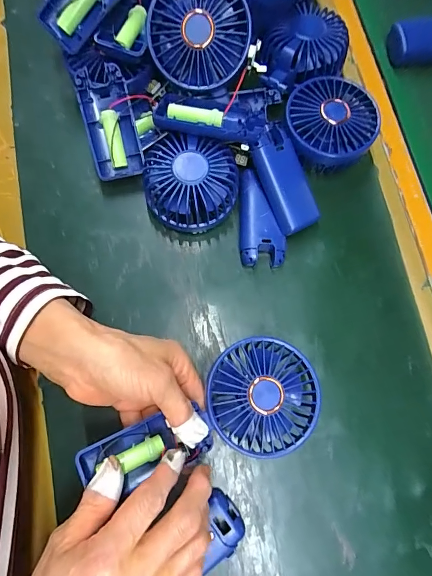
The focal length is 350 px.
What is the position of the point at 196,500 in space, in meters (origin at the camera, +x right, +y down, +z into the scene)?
(-0.013, 0.135, 0.224)

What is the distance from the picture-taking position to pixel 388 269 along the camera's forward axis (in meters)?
0.328

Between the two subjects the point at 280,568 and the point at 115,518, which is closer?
the point at 115,518

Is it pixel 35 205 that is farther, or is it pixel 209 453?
pixel 35 205

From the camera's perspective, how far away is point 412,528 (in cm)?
28.6

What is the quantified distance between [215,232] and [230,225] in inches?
0.64

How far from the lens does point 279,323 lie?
325 millimetres

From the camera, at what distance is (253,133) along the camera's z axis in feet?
0.971

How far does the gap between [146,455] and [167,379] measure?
63 millimetres

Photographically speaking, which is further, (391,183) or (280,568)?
(391,183)

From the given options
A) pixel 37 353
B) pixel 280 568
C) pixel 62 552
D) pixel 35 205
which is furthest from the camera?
pixel 35 205

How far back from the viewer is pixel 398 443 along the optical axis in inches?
11.72

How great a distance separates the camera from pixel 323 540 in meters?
0.282

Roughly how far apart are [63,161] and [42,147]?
2.9 centimetres

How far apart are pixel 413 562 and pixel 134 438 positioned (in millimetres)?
244

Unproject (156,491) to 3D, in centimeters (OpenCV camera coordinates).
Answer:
(-3.7, 12.8, 22.2)

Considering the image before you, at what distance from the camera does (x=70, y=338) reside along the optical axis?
0.765 feet

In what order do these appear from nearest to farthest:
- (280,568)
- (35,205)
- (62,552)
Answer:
(62,552) < (280,568) < (35,205)

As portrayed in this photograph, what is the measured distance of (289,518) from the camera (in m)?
0.284

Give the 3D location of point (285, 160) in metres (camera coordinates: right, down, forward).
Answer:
(0.062, -0.114, 0.313)

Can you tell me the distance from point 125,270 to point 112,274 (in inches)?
0.51

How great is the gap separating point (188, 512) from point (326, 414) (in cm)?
14.1

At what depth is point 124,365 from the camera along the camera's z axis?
0.750 feet
